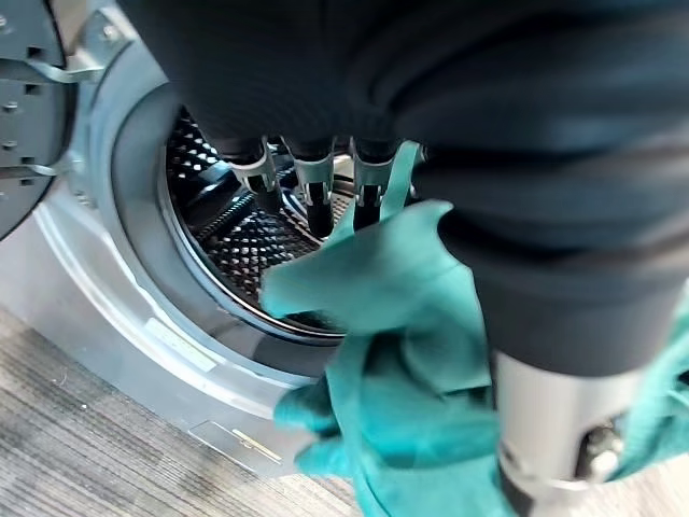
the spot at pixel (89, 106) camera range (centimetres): 23.2
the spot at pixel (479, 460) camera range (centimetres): 12.1
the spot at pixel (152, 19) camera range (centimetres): 6.1
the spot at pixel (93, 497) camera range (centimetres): 45.4
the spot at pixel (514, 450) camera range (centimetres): 8.5
